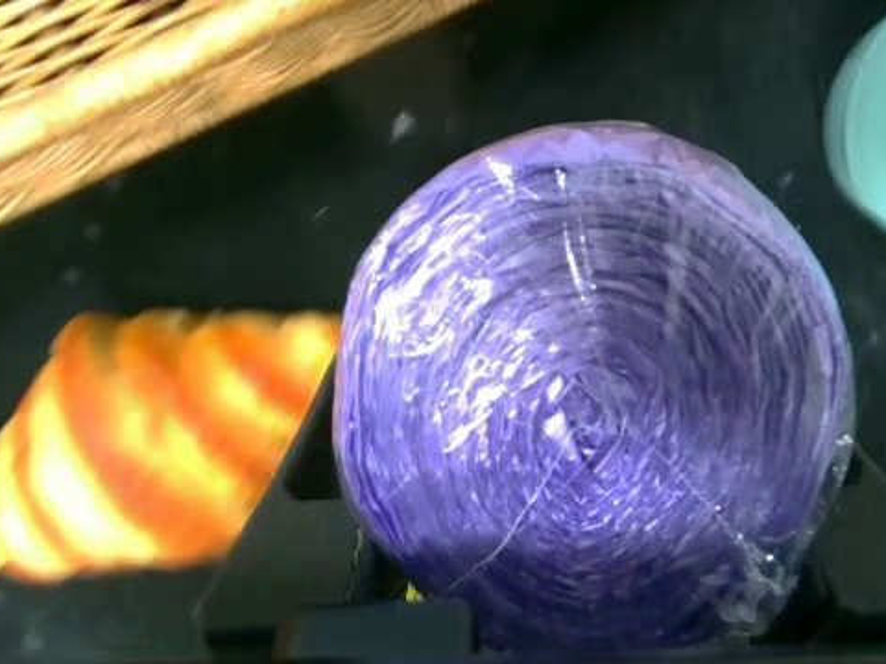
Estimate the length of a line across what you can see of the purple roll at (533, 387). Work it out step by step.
Real span ≈ 6.4 cm
Edges: (335, 387), (851, 387)
Span in pixels = 851 - 335 = 516 px
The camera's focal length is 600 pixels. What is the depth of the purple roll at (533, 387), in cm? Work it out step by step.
Depth = focal length × real span / span in pixels = 600 × 6.4 / 516 = 7.4 cm
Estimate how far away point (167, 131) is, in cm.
17.2
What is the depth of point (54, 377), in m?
0.159
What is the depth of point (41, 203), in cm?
18.1
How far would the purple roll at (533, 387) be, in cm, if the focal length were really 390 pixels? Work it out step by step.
Depth = focal length × real span / span in pixels = 390 × 6.4 / 516 = 4.8 cm
